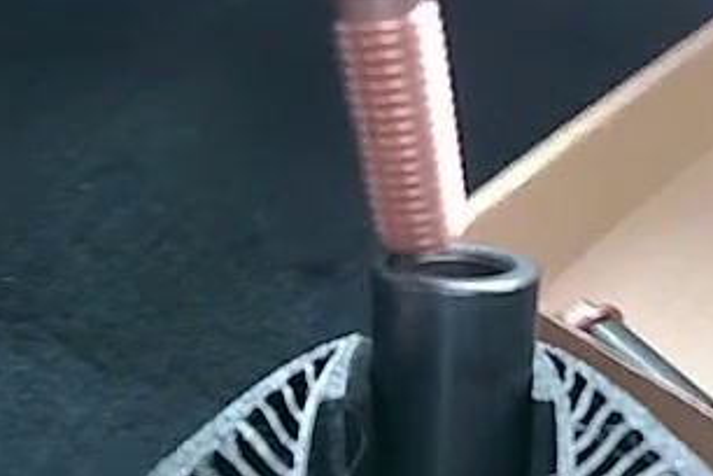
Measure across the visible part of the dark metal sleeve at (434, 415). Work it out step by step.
True span ≈ 1.9 cm
Edge pixels: (370, 413), (531, 419)
Apparent span = √((531 - 370)² + (419 - 413)²) = 161 px
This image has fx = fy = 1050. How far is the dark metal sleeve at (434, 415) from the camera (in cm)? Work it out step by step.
Distance = focal length · true span / apparent span = 1050 · 1.9 / 161 = 12.4 cm
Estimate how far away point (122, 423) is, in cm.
27.3
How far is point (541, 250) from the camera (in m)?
0.296
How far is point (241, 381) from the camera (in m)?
0.283
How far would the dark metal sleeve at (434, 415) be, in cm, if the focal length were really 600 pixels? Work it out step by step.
Distance = focal length · true span / apparent span = 600 · 1.9 / 161 = 7.1 cm
